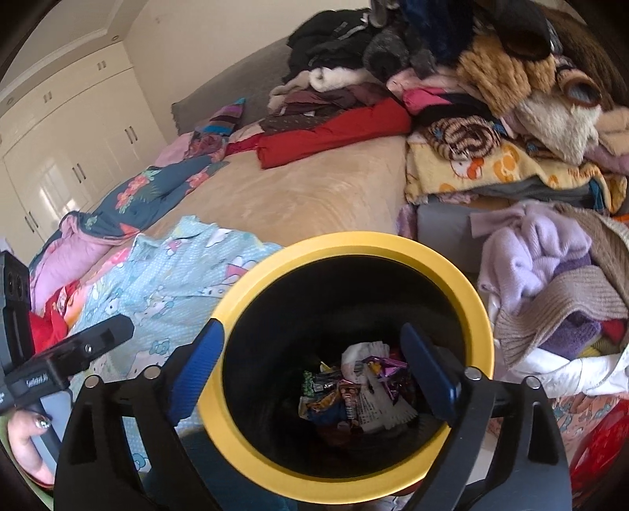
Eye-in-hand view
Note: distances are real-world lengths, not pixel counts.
From the point at x=246, y=359 to the point at x=456, y=348 it is 0.23 m.
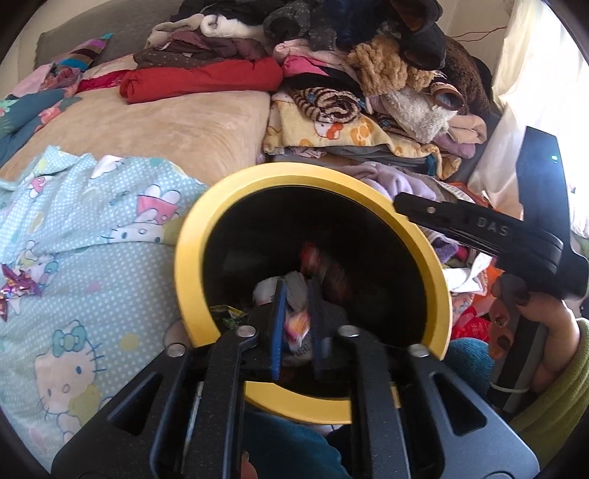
From the point at x=387, y=206 to the point at x=231, y=197 it is 0.19 m.
